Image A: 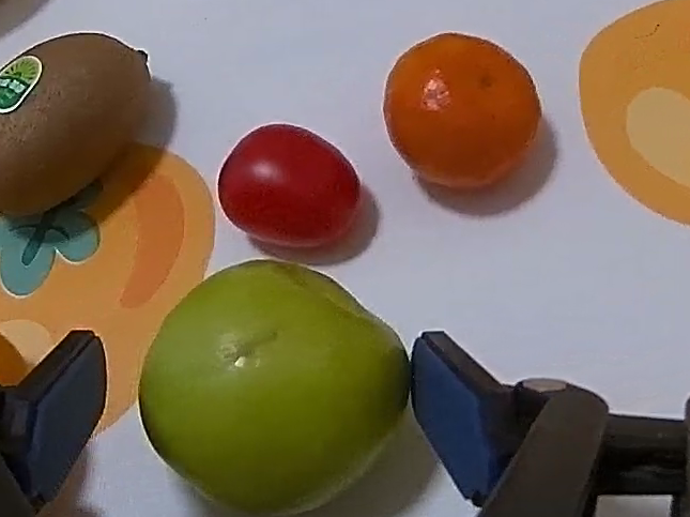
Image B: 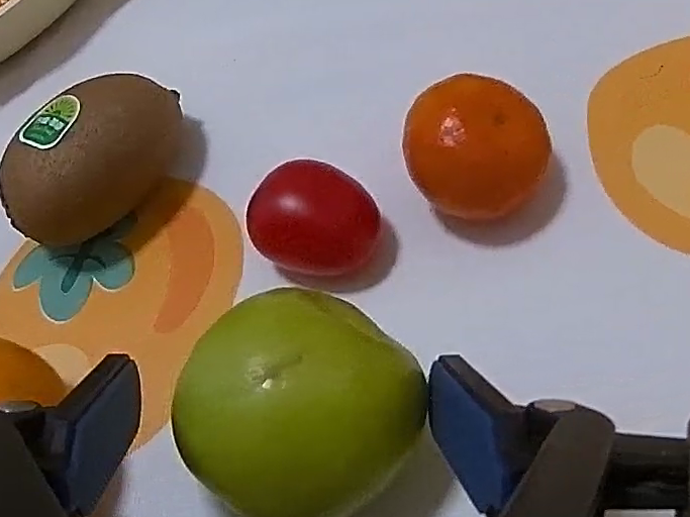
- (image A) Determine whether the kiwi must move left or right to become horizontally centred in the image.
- Right
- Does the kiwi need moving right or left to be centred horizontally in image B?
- Right
